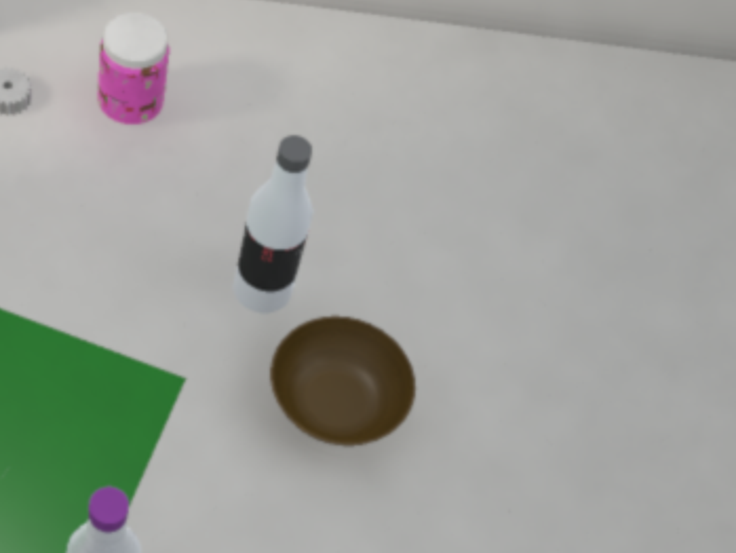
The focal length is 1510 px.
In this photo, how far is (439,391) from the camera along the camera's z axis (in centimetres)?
150.0

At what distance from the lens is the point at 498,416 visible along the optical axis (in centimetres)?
149.7

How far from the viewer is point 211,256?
1.537 metres

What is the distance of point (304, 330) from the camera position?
1.464 metres

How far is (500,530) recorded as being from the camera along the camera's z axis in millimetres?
1429

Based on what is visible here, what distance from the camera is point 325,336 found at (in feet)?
4.855
